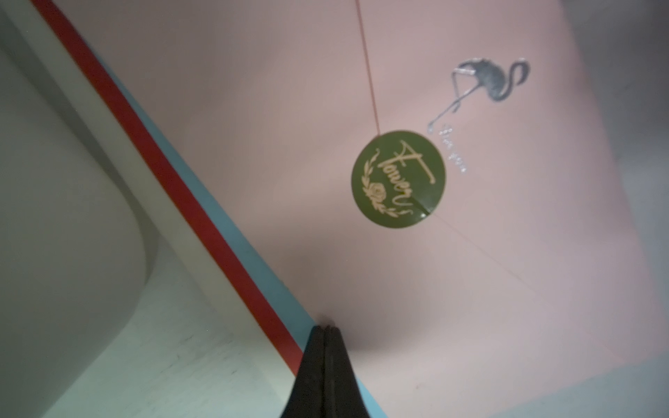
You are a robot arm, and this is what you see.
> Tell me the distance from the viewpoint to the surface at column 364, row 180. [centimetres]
8.3
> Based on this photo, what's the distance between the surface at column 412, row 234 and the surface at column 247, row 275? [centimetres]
6.5
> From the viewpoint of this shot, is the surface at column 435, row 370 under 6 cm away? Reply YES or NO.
NO
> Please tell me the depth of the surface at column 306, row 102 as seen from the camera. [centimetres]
7.8
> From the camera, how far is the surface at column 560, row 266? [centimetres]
8.4
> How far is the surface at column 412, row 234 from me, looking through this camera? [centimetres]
8.6
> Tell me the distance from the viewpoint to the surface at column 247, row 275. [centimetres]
9.2
